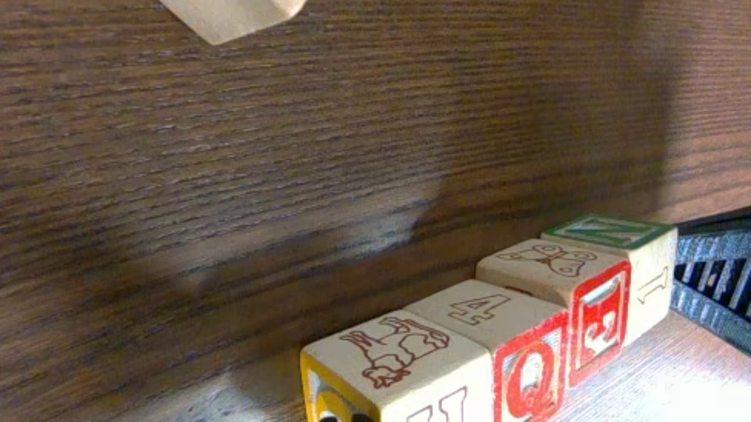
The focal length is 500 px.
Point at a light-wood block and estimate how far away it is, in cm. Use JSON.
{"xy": [510, 321], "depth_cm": 11.7}
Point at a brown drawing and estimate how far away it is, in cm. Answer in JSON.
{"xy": [414, 341], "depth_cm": 11.0}
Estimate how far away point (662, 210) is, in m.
0.212
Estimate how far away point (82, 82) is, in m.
0.079
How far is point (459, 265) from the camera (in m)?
0.141
